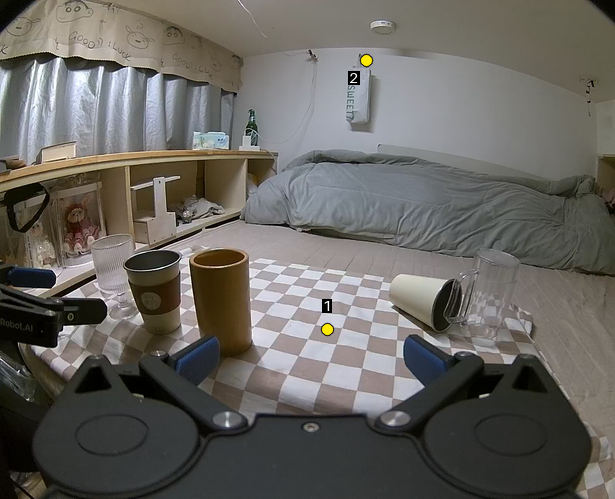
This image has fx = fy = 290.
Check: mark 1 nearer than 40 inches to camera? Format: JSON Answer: {"value": true}
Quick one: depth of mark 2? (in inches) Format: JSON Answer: {"value_in": 48.6}
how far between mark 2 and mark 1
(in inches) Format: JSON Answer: {"value_in": 58.7}
